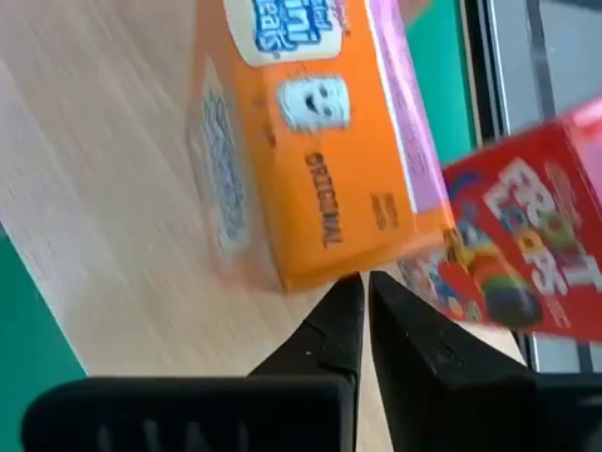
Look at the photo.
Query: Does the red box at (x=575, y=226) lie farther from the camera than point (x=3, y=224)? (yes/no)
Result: no
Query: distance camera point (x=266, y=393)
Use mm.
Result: 36 millimetres
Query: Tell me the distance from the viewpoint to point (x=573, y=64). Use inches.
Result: 63.6 inches
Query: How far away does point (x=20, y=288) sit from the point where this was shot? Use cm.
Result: 29.7 centimetres
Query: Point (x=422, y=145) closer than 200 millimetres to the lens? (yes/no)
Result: yes
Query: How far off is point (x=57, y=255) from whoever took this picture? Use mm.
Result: 175 millimetres
